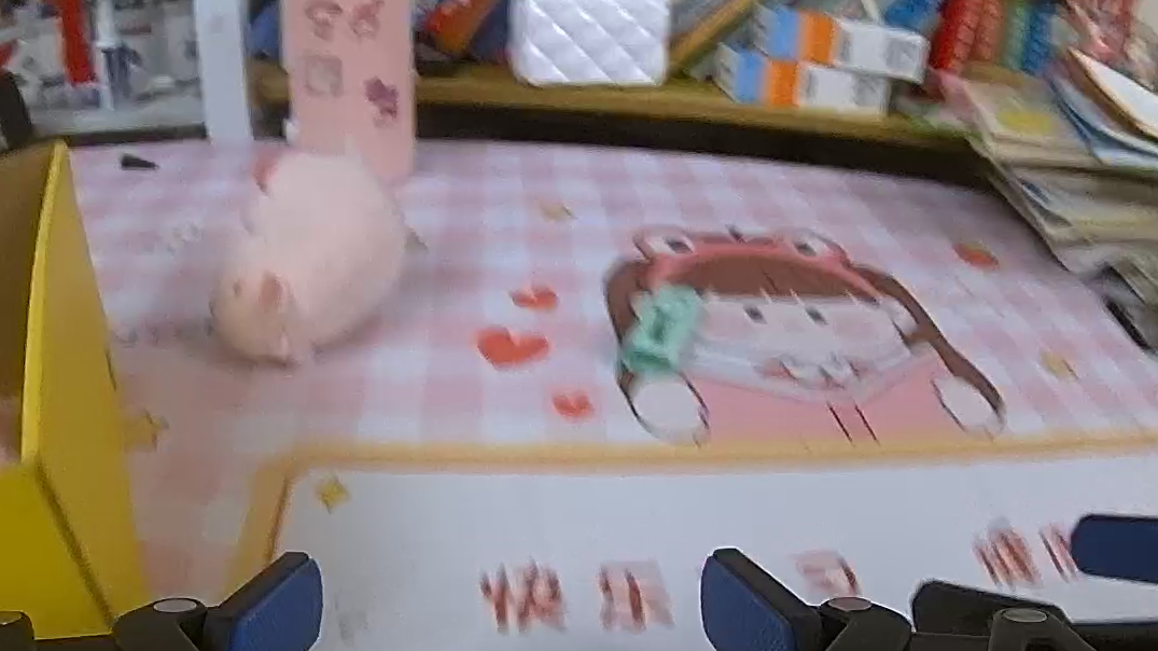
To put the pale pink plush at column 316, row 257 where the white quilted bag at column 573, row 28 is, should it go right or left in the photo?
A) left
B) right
B
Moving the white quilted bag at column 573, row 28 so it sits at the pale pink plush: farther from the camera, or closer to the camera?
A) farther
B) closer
B
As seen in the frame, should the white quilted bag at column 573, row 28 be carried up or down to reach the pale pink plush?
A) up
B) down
B
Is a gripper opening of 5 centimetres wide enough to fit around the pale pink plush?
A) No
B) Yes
A
